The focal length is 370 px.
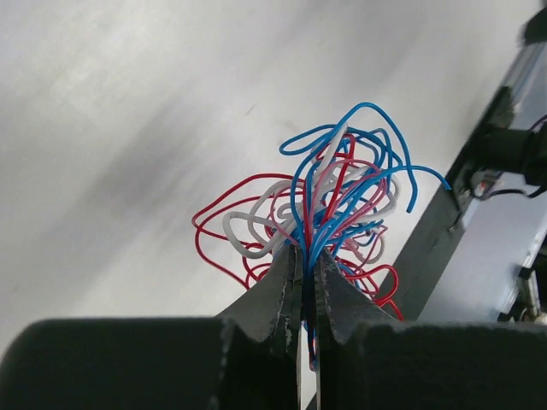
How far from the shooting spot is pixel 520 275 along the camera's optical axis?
81.4cm

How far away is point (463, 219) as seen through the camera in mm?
535

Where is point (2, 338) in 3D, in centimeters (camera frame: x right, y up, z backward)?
(-14.3, -7.1, -20.8)

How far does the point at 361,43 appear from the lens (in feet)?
1.045

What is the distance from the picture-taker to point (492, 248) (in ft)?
2.155

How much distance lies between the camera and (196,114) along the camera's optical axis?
244 millimetres

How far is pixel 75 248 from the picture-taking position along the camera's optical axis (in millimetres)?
220

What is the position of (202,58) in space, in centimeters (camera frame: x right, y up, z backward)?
(-4.4, 9.2, -23.8)

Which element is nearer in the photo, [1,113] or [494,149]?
[1,113]

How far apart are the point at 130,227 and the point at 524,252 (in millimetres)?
891

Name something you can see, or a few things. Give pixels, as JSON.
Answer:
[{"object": "wires", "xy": [322, 205]}]

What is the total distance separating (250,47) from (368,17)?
13.0 centimetres

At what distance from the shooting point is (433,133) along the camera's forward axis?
0.426 meters

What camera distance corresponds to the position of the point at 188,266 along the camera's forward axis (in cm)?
26.6

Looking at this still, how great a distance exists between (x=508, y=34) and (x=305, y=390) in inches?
21.56

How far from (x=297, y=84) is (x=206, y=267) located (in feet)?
0.514

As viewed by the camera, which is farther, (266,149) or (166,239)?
(266,149)

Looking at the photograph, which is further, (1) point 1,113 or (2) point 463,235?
(2) point 463,235
